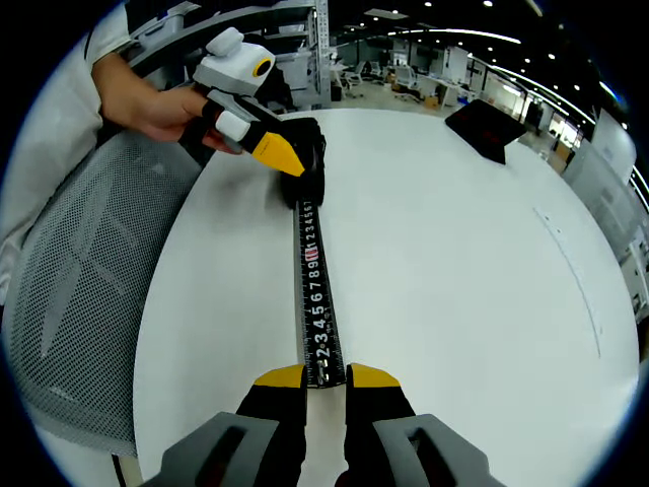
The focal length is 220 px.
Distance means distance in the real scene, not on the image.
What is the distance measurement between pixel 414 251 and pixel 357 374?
0.451 ft

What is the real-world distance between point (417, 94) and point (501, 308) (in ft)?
15.76

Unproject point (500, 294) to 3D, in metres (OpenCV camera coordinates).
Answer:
(0.170, 0.037, 0.160)

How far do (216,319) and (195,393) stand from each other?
0.07 metres

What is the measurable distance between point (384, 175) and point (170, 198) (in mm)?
312

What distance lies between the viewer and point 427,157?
309 millimetres

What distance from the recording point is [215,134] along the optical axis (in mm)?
196

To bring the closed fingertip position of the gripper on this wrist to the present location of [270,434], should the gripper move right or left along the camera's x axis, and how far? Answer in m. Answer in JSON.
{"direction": "left", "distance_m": 0.021}

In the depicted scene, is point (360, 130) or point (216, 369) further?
point (360, 130)

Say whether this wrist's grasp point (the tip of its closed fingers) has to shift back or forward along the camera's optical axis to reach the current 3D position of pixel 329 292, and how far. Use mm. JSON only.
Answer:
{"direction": "forward", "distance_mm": 21}

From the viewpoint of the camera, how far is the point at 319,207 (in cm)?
22.8

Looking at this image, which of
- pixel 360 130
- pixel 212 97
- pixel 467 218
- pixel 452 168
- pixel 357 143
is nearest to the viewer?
pixel 212 97

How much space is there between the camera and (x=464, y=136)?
39.0 cm

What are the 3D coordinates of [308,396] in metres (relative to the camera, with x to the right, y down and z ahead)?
(-0.013, 0.093, 0.122)

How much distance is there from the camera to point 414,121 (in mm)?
438

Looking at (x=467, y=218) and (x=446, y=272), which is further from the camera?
(x=467, y=218)

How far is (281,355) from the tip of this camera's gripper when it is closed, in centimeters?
4.1

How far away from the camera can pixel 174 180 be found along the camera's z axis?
0.841ft

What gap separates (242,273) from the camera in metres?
0.18

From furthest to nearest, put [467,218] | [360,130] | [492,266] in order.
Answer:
1. [360,130]
2. [467,218]
3. [492,266]

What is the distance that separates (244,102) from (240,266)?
19.3 cm

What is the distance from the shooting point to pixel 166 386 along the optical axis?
4.54 inches

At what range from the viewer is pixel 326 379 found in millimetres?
108

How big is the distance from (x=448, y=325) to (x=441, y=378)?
45mm

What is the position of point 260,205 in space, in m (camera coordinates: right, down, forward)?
(-0.078, -0.060, 0.235)

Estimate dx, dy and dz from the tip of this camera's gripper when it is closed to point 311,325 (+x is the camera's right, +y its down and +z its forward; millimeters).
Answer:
(-14, -19, 4)

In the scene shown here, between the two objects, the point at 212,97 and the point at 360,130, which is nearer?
the point at 212,97
